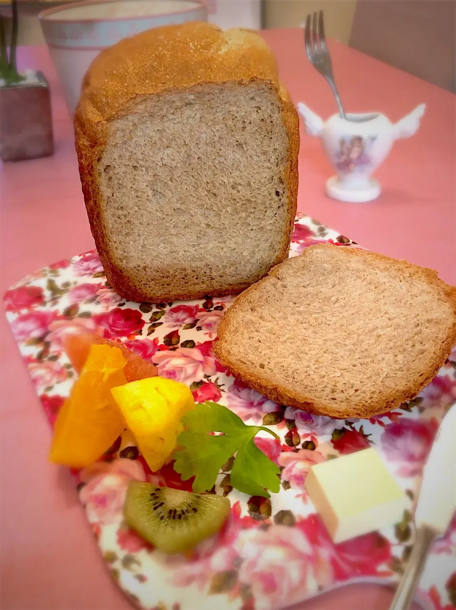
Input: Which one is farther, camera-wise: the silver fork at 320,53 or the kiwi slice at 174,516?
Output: Probably the silver fork.
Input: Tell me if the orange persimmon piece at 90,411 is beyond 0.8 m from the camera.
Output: No.
